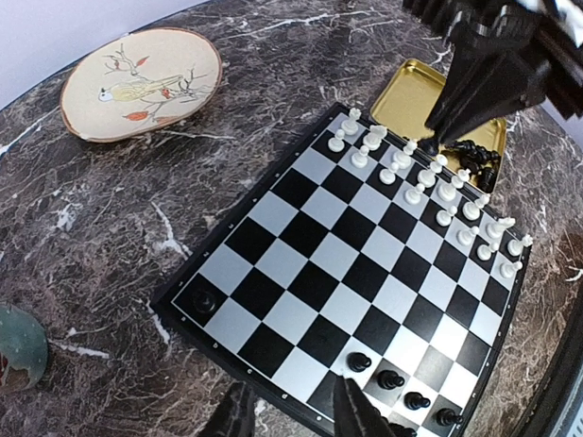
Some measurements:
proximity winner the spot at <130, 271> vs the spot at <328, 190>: spot at <130, 271>
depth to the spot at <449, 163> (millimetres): 351
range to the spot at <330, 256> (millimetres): 266
